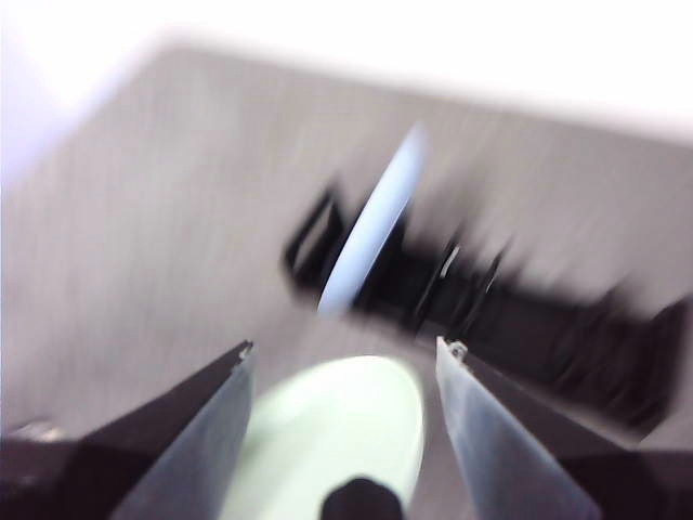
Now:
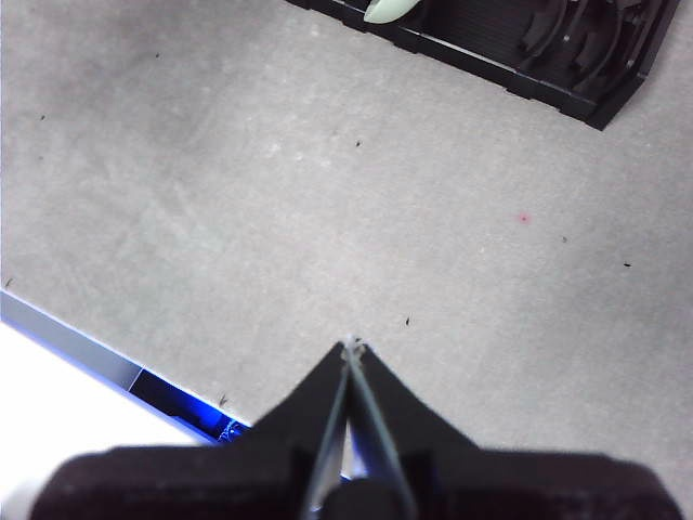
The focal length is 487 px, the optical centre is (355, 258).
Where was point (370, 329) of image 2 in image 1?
out of view
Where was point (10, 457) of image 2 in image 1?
out of view
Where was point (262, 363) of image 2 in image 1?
out of view
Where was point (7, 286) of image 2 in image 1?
out of view
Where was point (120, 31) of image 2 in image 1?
[220, 334]
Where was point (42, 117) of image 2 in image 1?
hidden
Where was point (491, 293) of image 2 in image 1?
out of view
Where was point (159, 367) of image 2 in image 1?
out of view
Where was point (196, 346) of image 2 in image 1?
out of view
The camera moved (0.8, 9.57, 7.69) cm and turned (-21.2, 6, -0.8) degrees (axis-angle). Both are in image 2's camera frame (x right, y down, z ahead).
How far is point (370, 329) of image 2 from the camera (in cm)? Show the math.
Match in image 1: out of view, so can't triangulate
Depth ≈ 40.3 cm
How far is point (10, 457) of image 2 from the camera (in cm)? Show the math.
Match in image 1: out of view, so can't triangulate
Depth ≈ 39.5 cm
